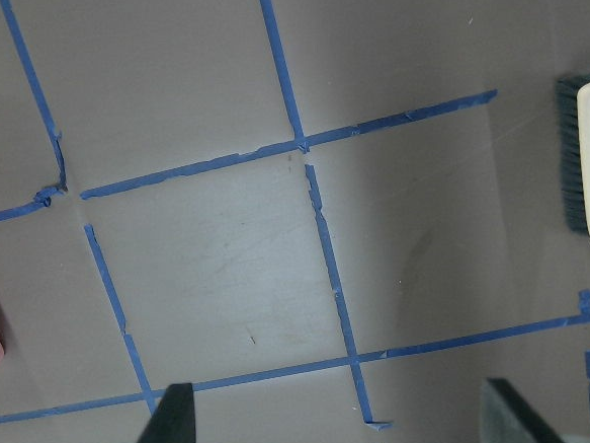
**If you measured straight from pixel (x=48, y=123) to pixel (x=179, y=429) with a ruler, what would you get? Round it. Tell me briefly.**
The estimated distance from pixel (x=179, y=429) to pixel (x=48, y=123) is 43 centimetres.

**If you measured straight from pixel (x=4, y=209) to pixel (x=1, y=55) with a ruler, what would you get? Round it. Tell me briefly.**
The estimated distance from pixel (x=1, y=55) to pixel (x=4, y=209) is 16 centimetres.

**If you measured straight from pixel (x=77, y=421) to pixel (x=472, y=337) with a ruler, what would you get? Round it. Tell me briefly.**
The estimated distance from pixel (x=472, y=337) to pixel (x=77, y=421) is 47 centimetres.

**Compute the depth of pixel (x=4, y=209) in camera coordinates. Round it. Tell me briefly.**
Measured from the camera, pixel (x=4, y=209) is 50 centimetres away.

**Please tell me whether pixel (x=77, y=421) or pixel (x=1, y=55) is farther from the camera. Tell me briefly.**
Between pixel (x=77, y=421) and pixel (x=1, y=55), the object deeper in the scene is pixel (x=77, y=421).

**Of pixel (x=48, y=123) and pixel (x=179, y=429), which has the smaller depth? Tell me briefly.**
Depth-wise, of pixel (x=48, y=123) and pixel (x=179, y=429), the nearer is pixel (x=179, y=429).

